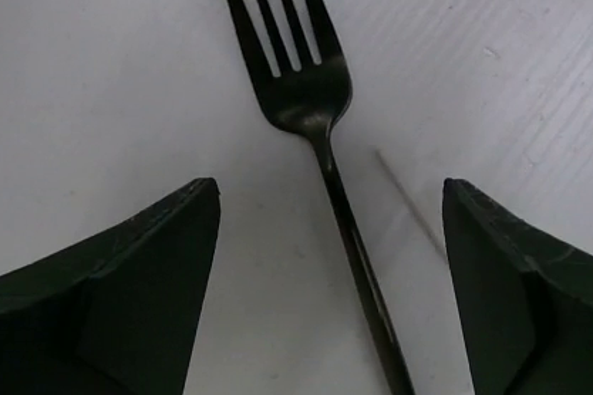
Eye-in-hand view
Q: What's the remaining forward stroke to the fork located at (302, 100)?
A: 0.023 m
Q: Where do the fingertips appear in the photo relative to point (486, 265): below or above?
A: above
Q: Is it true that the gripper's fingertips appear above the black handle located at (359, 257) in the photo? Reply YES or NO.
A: YES
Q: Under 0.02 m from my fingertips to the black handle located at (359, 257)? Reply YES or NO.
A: NO
